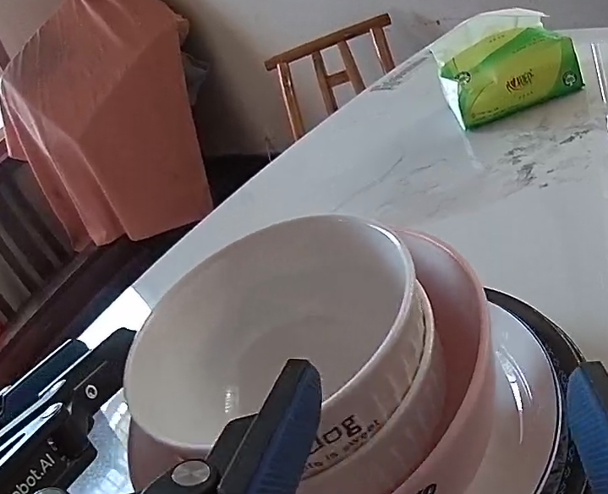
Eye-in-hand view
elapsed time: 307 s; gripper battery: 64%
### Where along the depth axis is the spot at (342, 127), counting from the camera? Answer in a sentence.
The distance between the lens and the spot at (342, 127) is 666 millimetres.

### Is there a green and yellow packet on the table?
Yes, a green and yellow packet is lying on the table.

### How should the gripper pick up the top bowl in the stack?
Grip it gently by the rim and lift it straight up so the dishes beneath don't shift.

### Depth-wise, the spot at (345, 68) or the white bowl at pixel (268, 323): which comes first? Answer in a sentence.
In the comparison between the spot at (345, 68) and the white bowl at pixel (268, 323), the closer to the camera is the white bowl at pixel (268, 323).

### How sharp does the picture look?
The picture is a bit soft and grainy, though the main objects are still easy to make out.

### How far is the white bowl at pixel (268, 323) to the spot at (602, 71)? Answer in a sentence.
The real-world distance between the white bowl at pixel (268, 323) and the spot at (602, 71) is approximately 470 millimetres.

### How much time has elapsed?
307 s

